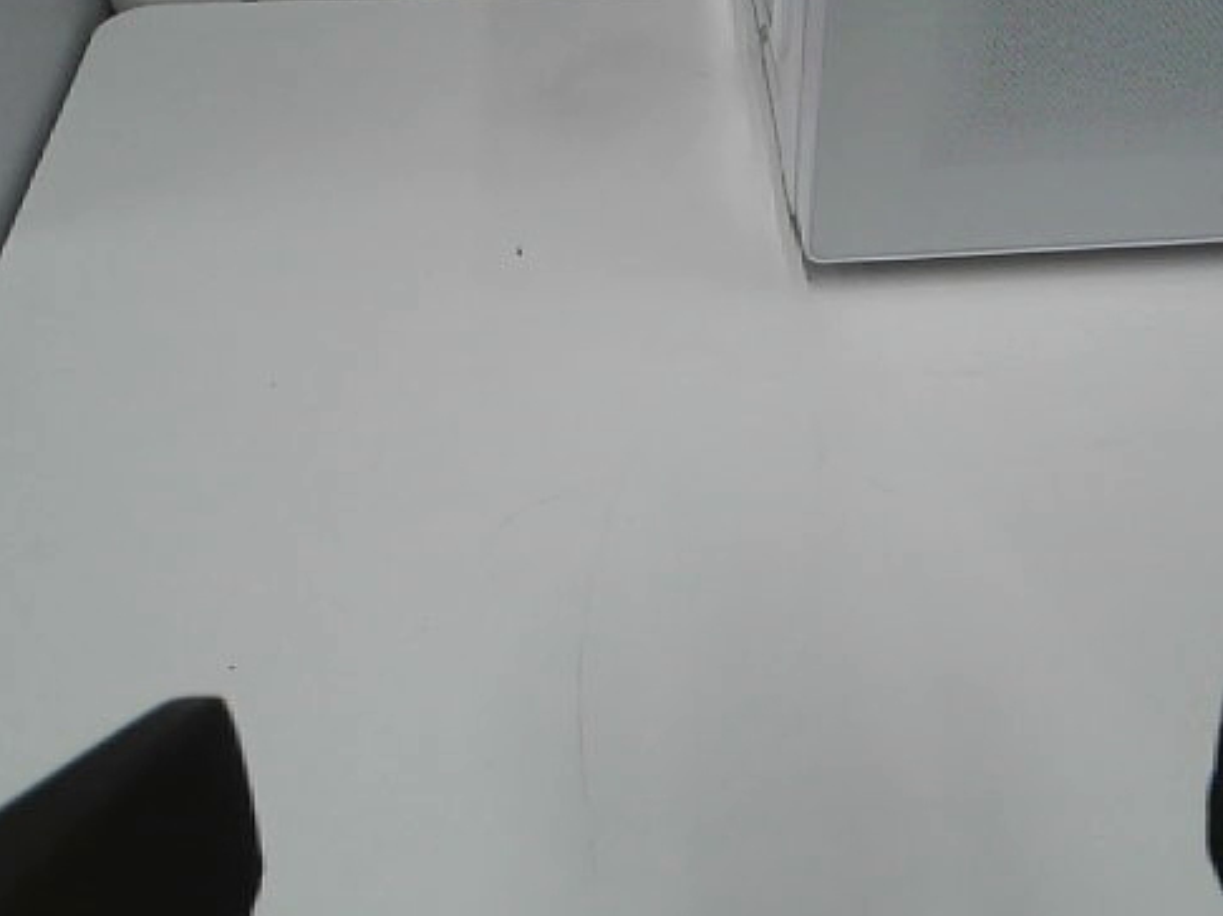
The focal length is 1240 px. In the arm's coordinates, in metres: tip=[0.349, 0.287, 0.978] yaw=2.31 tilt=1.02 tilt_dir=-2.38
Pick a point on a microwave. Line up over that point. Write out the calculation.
Microwave: pixel (951, 119)
Where the gripper would land: below the picture
Error right in the picture ≈ 0.082 m
Error up in the picture ≈ 0.375 m
Picture right, in the arm's axes = (cos(yaw), sin(yaw)) = (cos(2.31), sin(2.31)) = (-0.674, 0.739)
Picture up, in the arm's axes = (-sin(yaw), cos(yaw)) = (-0.739, -0.674)
Move = error right × picture right + error up × picture up = 0.082 × (-0.674, 0.739) + 0.375 × (-0.739, -0.674) = (-0.332, -0.192) m
Goal = tip + move = (0.349, 0.287) + (-0.332, -0.192) = (0.017, 0.095) m
Distance to move = √((-0.332)² + (-0.192)²) = 0.384 m
Already lined up (within 0.02 m)? 0.384 ≥ 0.02, so no
